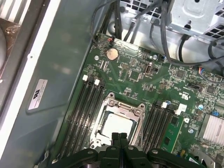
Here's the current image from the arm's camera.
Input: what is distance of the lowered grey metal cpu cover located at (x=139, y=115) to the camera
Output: Approx. 9.2 inches
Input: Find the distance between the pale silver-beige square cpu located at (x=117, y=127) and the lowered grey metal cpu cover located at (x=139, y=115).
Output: Approx. 1.6 inches
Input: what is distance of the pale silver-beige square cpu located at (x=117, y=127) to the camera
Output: Approx. 9.0 inches
